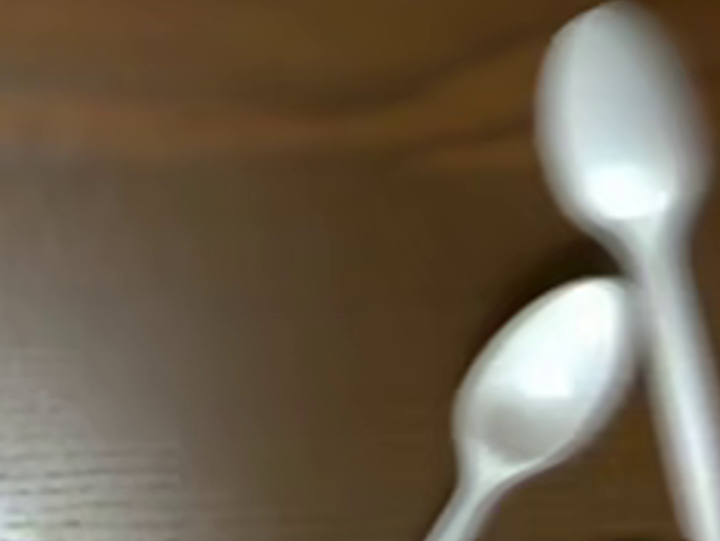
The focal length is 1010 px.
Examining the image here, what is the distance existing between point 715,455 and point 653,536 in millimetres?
30

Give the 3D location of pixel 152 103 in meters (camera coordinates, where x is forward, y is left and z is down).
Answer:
(0.261, 0.055, -0.044)

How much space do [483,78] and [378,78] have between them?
0.03 meters

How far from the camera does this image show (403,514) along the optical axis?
0.991 ft

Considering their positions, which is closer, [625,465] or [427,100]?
[427,100]

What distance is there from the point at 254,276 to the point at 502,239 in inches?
2.74

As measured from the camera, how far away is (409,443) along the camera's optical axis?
0.30 m

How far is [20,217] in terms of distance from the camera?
25.9 cm

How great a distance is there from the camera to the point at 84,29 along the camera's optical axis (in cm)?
25.3

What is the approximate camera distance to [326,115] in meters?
0.27

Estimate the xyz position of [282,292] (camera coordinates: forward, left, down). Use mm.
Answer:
(280, 22, 6)

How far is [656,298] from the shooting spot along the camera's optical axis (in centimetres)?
30.3

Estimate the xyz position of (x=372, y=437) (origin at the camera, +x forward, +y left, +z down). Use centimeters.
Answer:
(29.5, -0.2, 4.8)

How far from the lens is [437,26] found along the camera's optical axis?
10.80 inches

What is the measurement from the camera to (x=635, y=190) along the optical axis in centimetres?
29.3

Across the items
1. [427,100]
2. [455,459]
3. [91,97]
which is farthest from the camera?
[455,459]

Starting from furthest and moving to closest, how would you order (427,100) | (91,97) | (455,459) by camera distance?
(455,459) > (427,100) > (91,97)

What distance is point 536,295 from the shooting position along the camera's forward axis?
297mm

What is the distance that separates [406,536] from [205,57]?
0.15 metres

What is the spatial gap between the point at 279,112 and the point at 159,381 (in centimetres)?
8.1

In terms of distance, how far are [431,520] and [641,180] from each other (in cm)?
11.3

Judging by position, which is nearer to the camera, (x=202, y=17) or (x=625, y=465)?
(x=202, y=17)
